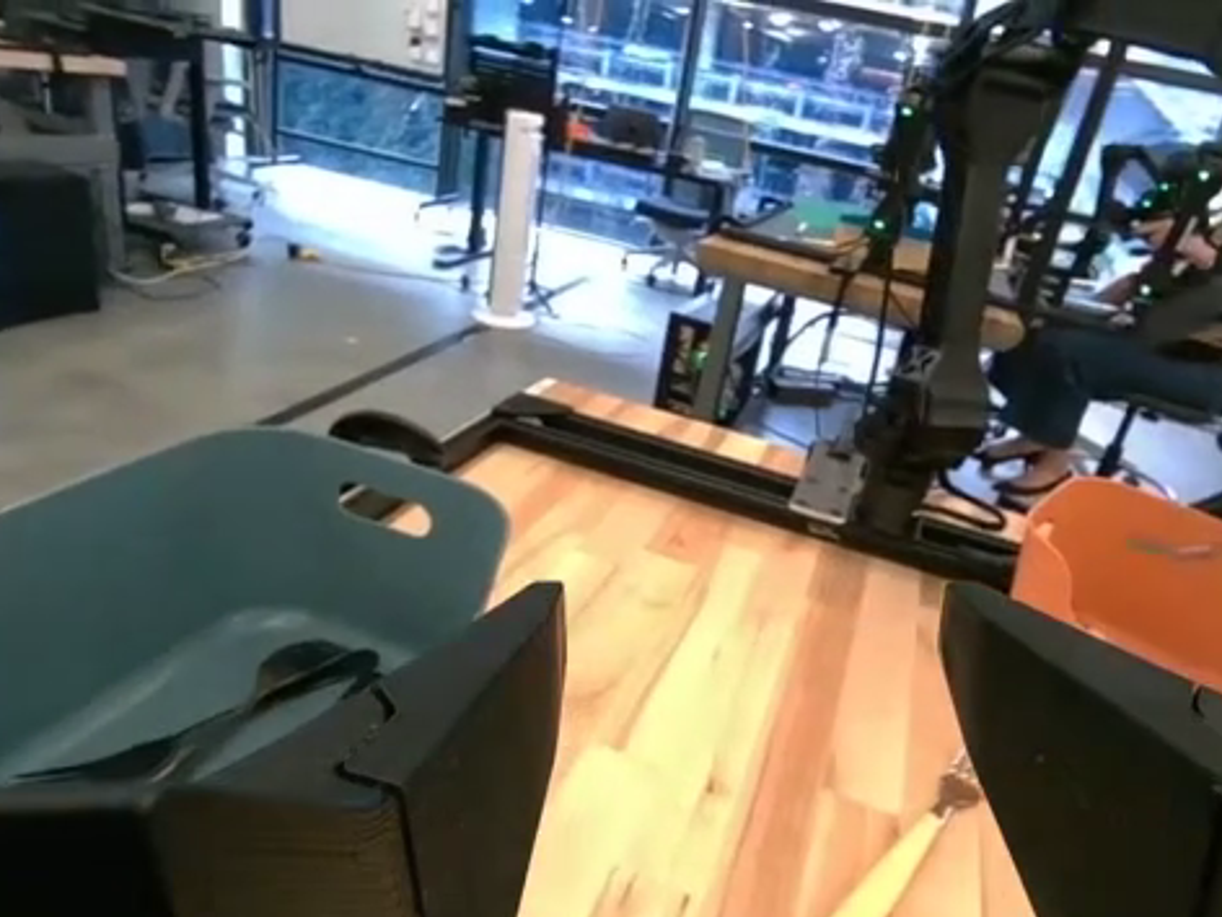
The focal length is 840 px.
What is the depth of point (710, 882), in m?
0.394
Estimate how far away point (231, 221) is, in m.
3.723
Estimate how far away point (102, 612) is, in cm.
40.2
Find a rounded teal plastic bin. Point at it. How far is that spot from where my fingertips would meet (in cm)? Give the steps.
Where the fingertips would meet: pixel (756, 621), depth: about 11.0 cm
Rounded teal plastic bin: pixel (58, 633), depth: about 38.1 cm
Ahead = object depth - fingertip depth = 38.1 - 11.0 = 27.1 cm
Right of the fingertips: about -29.6 cm
Down from the fingertips: about 5.4 cm
Distance = sqrt(ahead^2 + right^2 + down^2) = sqrt(27.1^2 + (-29.6)^2 + 5.4^2) = 40.5 cm
